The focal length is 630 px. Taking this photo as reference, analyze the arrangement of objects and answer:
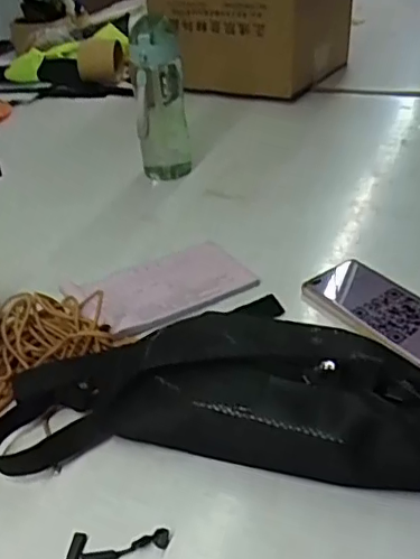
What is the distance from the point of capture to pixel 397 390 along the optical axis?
52.6 centimetres

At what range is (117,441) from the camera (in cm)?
50.7

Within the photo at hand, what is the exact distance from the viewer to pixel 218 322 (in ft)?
1.876

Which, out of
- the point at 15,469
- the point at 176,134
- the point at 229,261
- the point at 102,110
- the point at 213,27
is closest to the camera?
the point at 15,469

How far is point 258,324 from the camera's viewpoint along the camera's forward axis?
1.850 ft

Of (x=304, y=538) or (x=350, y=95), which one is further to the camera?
(x=350, y=95)

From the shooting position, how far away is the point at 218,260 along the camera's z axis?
2.357ft

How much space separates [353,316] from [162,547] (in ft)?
0.963

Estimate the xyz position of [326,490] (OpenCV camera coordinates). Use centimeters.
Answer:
(8.6, 15.7, 46.9)

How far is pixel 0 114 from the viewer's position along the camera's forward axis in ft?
3.811

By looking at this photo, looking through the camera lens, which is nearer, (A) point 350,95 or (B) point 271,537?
(B) point 271,537

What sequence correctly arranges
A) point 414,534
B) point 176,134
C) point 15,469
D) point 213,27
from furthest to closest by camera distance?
point 213,27, point 176,134, point 15,469, point 414,534

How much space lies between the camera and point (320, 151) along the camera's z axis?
1.214 meters

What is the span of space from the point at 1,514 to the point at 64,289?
0.272 meters

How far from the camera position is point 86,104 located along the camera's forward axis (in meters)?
1.262

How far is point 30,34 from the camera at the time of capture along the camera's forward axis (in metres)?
1.369

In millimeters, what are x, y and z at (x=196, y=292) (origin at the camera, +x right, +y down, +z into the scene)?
(-15, 15, 673)

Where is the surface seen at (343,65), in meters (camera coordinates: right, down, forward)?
(0.252, -0.407, 1.247)

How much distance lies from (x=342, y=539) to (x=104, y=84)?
1.042m

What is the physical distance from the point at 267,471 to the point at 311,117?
0.806m

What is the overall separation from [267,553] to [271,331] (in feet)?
0.630

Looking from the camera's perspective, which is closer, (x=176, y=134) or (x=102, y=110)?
(x=176, y=134)

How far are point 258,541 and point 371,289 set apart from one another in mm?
296
